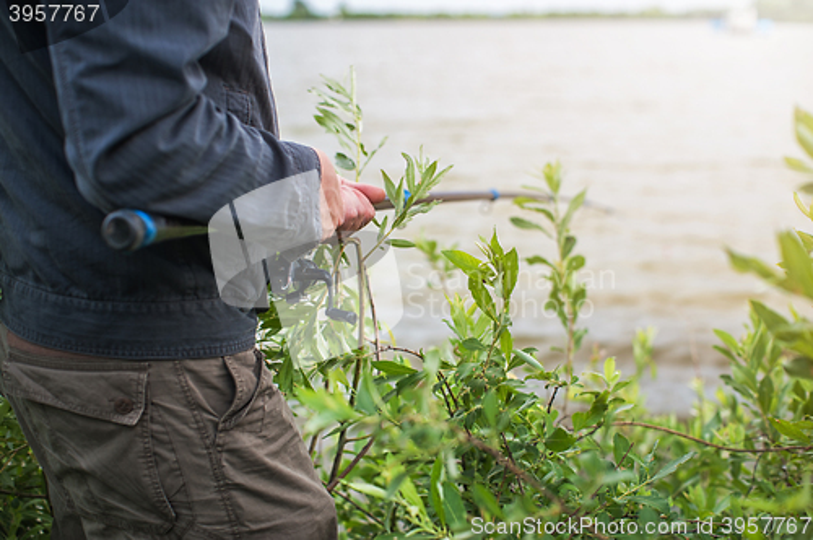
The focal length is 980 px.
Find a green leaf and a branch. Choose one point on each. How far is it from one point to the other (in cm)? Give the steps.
Green leaf: at (438, 488), depth: about 131.1 cm
Branch: at (514, 469), depth: about 129.1 cm
Offset in the image plane: about 10.4 cm
Depth offset = 131.1 - 129.1 = 2.0 cm
Total distance = sqrt(offset in the image plane^2 + depth offset^2) = sqrt(10.4^2 + 2.0^2) = 10.6 cm
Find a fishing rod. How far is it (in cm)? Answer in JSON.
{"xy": [179, 228], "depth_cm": 132.2}
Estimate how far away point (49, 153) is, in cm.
136.0
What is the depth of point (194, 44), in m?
1.279
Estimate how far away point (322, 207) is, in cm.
147.0
